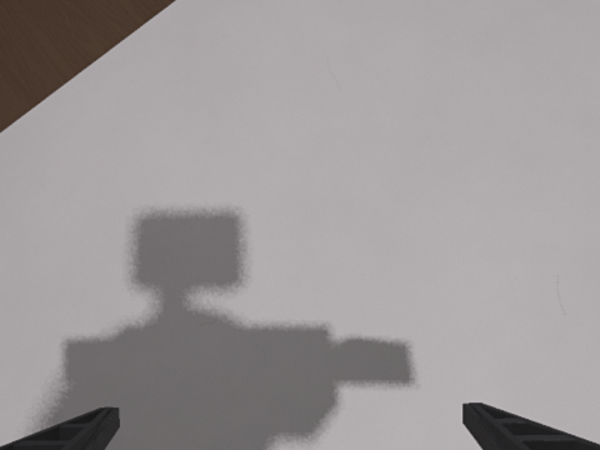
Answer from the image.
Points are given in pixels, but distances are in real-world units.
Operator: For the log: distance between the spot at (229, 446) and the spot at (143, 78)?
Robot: 0.197 m
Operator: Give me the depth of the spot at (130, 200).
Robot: 0.232 m
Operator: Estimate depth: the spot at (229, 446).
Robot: 0.189 m
